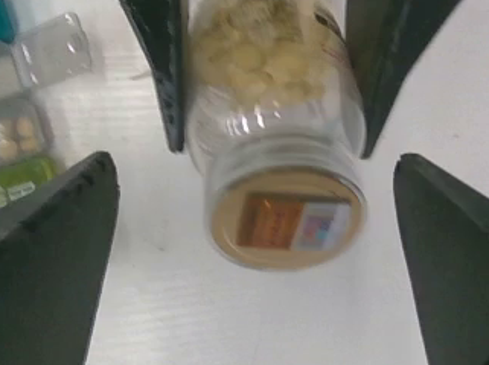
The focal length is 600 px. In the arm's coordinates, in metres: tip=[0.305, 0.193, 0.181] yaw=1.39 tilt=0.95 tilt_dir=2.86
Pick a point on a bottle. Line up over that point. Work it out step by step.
Bottle: at (276, 123)
Going straight down, the gripper lands at: (257, 167)
Offset right in the picture ≈ 0.004 m
Offset up in the picture ≈ 0.011 m
Picture right, in the arm's axes = (cos(yaw), sin(yaw)) = (cos(1.39), sin(1.39)) = (0.180, 0.984)
Picture up, in the arm's axes = (-sin(yaw), cos(yaw)) = (-0.984, 0.180)
Move = offset right × picture right + offset up × picture up = 0.004 × (0.180, 0.984) + 0.011 × (-0.984, 0.180) = (-0.010, 0.006) m
New position = tip + move = (0.305, 0.193) + (-0.010, 0.006) = (0.295, 0.199) m
Distance to move = √((-0.010)² + 0.006²) = 0.012 m
Lined up to begin with (within 0.02 m)? 0.012 < 0.02, so yes
